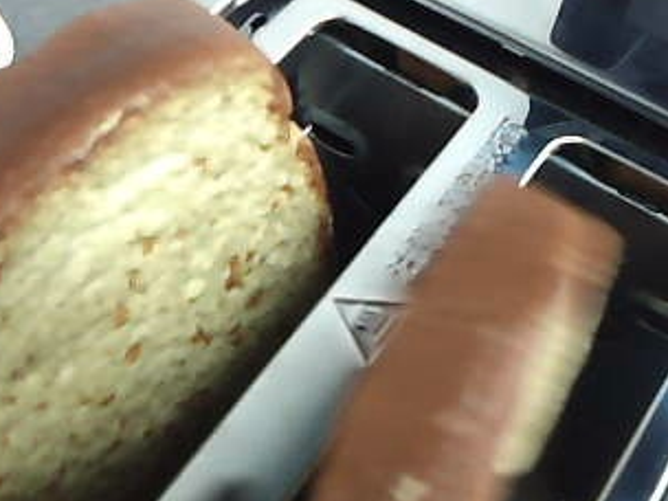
Input: Need to know the nearer one: point (x=170, y=102) or point (x=473, y=60). Answer in a sentence.
Output: Of point (x=170, y=102) and point (x=473, y=60), nearest the camera position is point (x=170, y=102).
Input: Does point (x=493, y=310) lie beyond 19 centimeters of the camera?
Output: no
Input: What depth does the camera see point (x=570, y=348) at? (Unit: centimetres) Answer in a sentence.
Output: The estimated depth of point (x=570, y=348) from the camera is 11.6 centimeters.
Input: Relative to the camera, is point (x=14, y=396) farther off than point (x=225, y=238)?
Output: no
Input: Find the depth of point (x=159, y=466). (Unit: centimetres) Answer in a sentence.
Output: Point (x=159, y=466) is at a depth of 17.8 centimeters.
